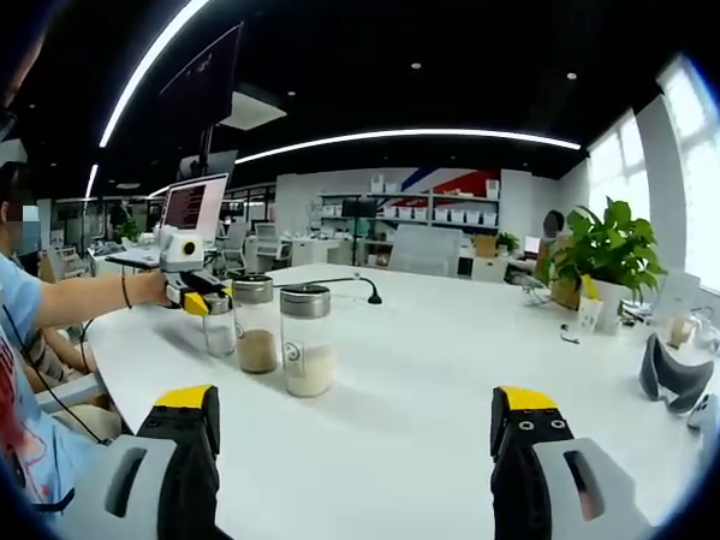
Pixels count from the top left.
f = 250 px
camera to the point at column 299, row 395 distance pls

25.8 cm, roughly.

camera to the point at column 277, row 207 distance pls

566.4 cm, roughly.

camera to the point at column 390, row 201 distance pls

541.7 cm, roughly.

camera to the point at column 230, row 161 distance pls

175.8 cm, roughly.

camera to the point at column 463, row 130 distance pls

310.7 cm, roughly.

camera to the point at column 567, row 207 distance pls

354.6 cm, roughly.

